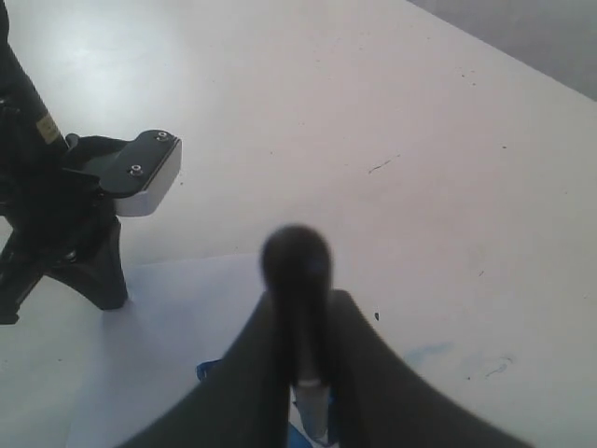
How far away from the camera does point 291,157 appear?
503 mm

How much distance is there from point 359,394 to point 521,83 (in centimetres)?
58.2

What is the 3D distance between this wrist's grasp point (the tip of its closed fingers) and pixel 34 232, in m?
0.250

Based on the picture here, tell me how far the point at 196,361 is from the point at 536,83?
498 millimetres

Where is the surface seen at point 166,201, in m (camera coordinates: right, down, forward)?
(-0.134, -0.004, 0.470)

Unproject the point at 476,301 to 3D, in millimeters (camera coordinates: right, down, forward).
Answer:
(143, 78, 371)

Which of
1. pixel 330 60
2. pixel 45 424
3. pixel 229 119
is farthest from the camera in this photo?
pixel 330 60

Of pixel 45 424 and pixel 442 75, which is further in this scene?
pixel 442 75

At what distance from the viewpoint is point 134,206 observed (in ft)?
0.941

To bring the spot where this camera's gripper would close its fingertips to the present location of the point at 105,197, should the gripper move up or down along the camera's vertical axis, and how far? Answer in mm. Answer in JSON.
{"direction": "up", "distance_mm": 38}

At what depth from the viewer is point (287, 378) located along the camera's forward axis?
108mm

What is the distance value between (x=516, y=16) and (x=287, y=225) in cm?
51.5

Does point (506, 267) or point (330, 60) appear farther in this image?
point (330, 60)

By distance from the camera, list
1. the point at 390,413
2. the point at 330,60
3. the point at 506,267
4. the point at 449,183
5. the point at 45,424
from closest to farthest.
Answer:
the point at 390,413
the point at 45,424
the point at 506,267
the point at 449,183
the point at 330,60

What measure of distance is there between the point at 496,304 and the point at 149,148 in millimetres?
290

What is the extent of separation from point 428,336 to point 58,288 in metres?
0.316

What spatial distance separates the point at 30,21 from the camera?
774 mm

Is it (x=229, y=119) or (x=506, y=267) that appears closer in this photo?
(x=506, y=267)

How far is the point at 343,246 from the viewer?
417mm

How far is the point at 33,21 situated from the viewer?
773 millimetres

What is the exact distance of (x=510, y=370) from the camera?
0.334 meters

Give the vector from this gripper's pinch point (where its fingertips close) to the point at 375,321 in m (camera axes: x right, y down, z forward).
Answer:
(0.060, 0.059, 0.246)

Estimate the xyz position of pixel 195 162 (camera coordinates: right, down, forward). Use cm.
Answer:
(-11.3, -4.6, 50.6)

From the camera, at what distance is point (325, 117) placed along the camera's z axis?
21.52 inches

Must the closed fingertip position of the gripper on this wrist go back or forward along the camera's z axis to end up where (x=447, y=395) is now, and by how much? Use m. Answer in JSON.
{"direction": "forward", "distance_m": 0.205}

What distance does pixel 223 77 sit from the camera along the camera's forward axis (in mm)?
619

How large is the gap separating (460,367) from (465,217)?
0.146m
